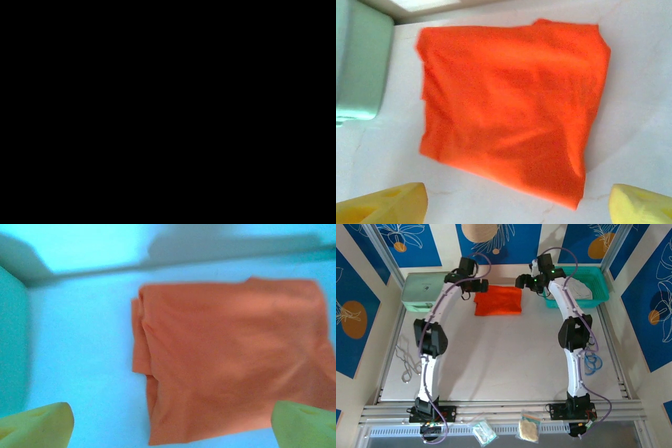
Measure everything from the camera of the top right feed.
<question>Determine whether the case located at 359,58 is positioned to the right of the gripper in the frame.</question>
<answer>nope</answer>
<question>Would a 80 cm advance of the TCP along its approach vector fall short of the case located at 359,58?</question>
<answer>nope</answer>
